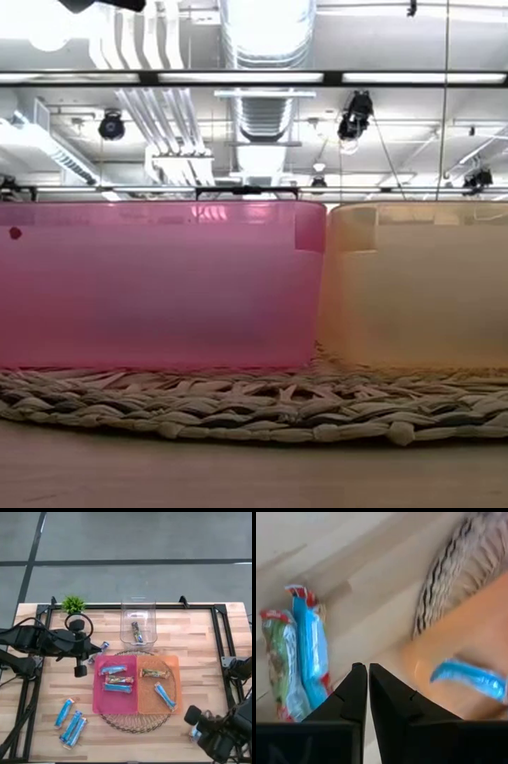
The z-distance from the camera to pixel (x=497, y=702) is 33 cm.
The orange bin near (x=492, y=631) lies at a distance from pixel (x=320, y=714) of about 28 cm.
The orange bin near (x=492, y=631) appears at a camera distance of 29 cm.
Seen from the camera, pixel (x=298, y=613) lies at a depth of 18 cm.
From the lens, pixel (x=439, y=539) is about 24 cm away.
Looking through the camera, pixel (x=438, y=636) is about 26 cm away.
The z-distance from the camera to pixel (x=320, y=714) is 6 cm.
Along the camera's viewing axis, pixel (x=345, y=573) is 21 cm out.
